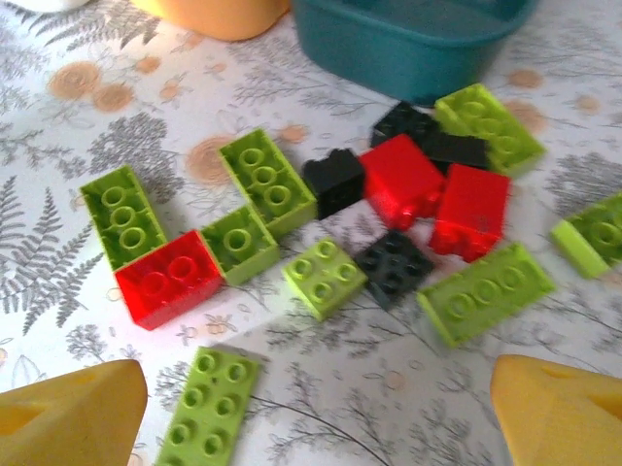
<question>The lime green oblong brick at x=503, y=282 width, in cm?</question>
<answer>~3.0 centimetres</answer>
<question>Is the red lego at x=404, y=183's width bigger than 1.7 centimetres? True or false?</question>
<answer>True</answer>
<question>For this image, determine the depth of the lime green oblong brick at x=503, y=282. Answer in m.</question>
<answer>~0.198 metres</answer>
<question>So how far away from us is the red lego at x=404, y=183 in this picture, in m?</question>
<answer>~0.203 metres</answer>
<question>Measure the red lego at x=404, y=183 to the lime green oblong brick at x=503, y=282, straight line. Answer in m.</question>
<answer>~0.073 metres</answer>
